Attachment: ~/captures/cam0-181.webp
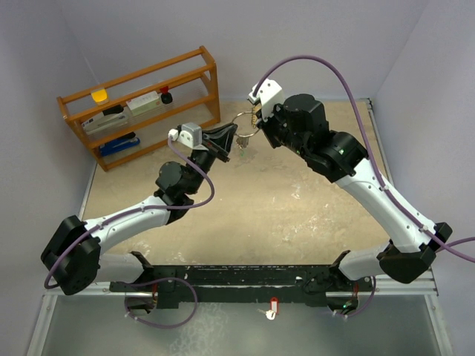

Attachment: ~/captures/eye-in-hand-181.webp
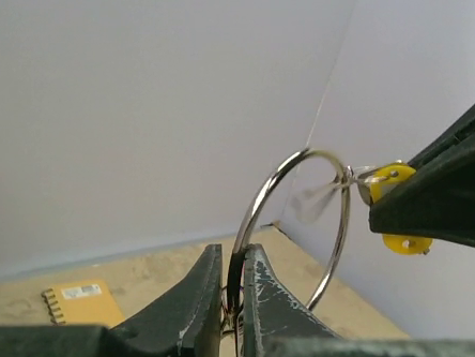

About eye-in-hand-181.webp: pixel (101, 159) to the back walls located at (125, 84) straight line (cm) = 11.8
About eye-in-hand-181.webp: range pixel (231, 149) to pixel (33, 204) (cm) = 34.4
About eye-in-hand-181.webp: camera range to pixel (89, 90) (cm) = 57.2
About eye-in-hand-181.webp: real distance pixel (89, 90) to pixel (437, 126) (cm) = 55.2
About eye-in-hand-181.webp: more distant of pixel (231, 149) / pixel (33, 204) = pixel (231, 149)
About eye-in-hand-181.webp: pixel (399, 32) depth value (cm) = 73.4
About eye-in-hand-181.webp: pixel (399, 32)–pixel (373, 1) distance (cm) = 8.6
